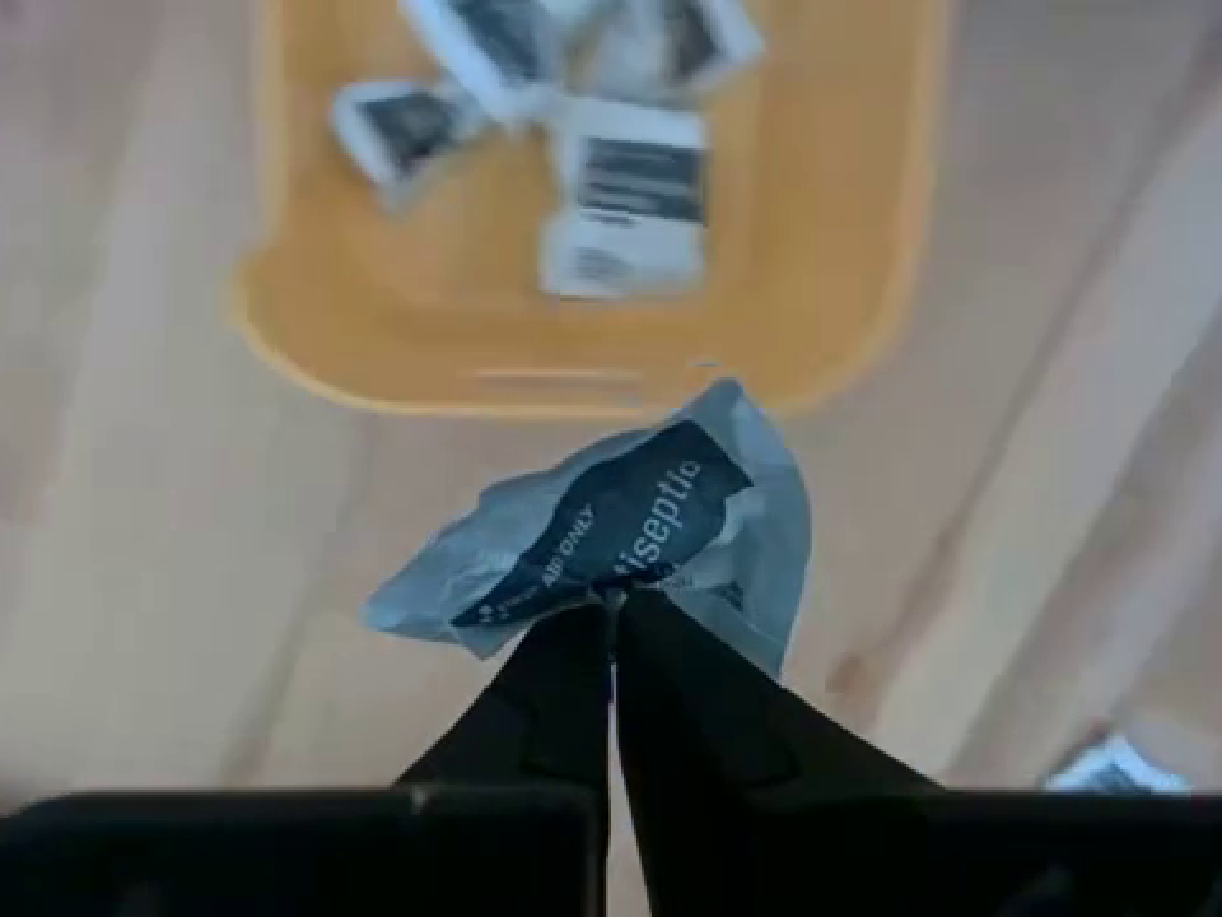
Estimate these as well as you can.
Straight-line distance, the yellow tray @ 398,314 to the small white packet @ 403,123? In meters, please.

0.051 metres

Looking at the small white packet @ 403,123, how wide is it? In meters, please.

0.033 metres

